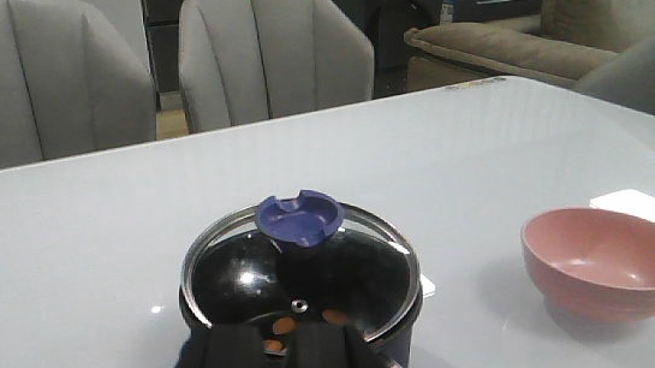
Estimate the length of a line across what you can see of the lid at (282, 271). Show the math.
True size ≈ 16.9 cm
Edges: (181, 282), (414, 257)
Apparent size = √((414 − 181)² + (282 − 257)²) = 234 px
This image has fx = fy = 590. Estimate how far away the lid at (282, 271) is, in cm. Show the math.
Depth = focal length × true size ÷ apparent size = 590 × 16.9 ÷ 234 = 42.6 cm
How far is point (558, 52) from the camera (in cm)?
154.1
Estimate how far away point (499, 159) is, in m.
0.81
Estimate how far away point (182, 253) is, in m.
0.63
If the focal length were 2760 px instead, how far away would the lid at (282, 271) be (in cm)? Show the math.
Depth = focal length × true size ÷ apparent size = 2760 × 16.9 ÷ 234 = 199.3 cm
